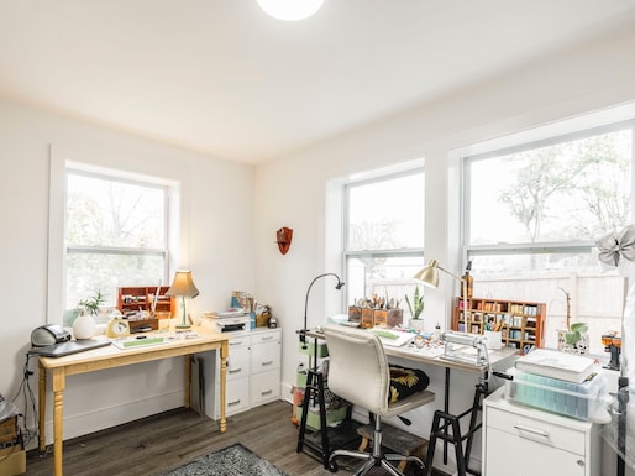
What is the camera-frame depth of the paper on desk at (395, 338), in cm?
232.0
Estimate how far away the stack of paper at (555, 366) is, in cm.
158.4
